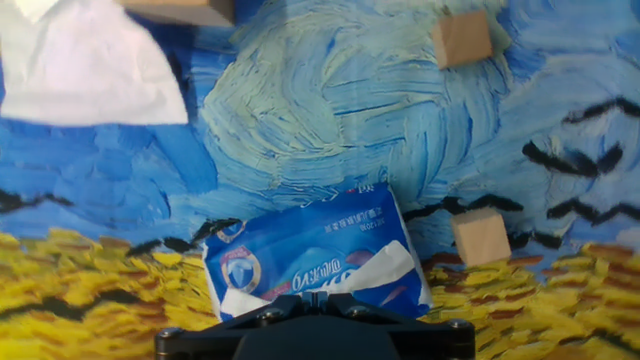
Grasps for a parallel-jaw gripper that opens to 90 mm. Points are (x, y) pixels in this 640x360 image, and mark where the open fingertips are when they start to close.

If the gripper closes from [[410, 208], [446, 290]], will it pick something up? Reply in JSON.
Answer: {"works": false, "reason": "misses"}

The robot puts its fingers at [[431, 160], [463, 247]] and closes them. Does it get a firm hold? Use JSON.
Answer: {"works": false, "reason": "finger_hits_object"}

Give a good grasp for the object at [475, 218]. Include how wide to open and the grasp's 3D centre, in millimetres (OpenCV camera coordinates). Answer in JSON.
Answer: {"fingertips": [[439, 242], [510, 223]], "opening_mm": 52, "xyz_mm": [110, 41, 328]}

